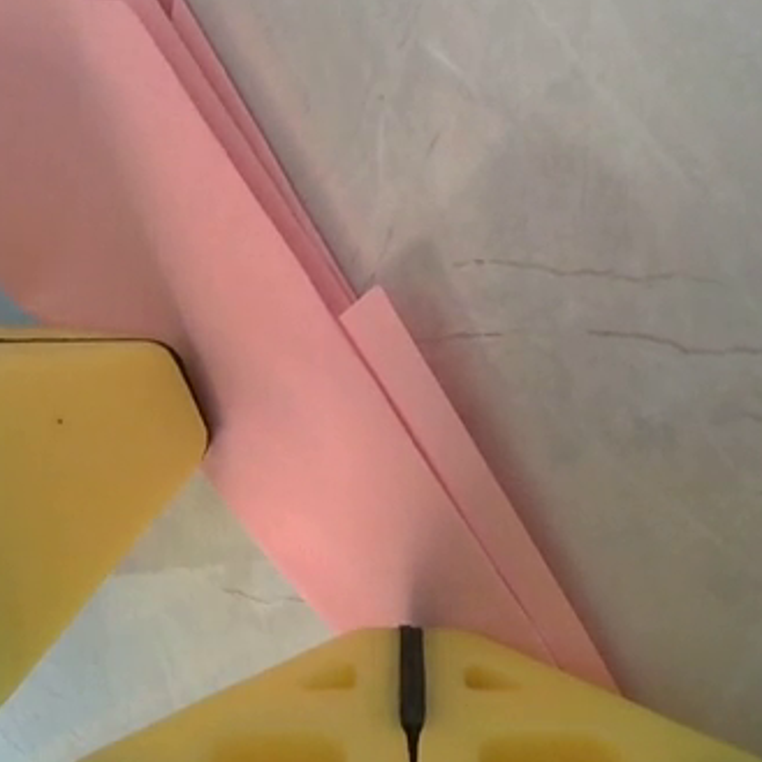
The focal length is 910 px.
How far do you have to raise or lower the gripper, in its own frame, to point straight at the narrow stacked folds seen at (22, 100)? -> Up 1.9 inches.
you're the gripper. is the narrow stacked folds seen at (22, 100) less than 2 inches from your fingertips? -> No.
